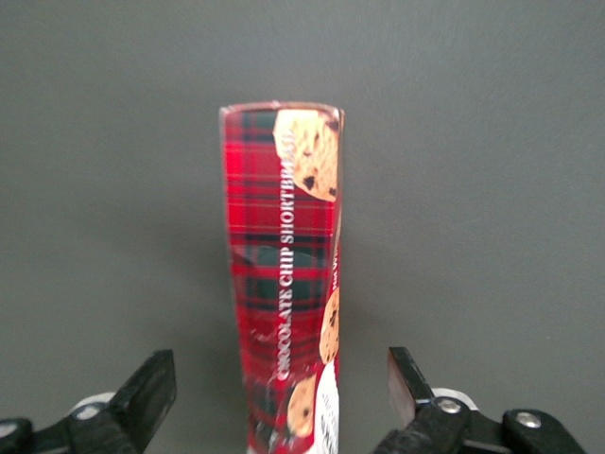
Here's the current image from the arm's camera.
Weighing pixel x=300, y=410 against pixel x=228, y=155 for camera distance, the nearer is pixel x=228, y=155.
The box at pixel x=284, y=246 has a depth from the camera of 153 mm.
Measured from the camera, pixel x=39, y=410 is 279 mm away.
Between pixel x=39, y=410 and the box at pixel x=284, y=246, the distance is 266 mm.
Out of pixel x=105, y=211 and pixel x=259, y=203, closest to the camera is pixel x=259, y=203.
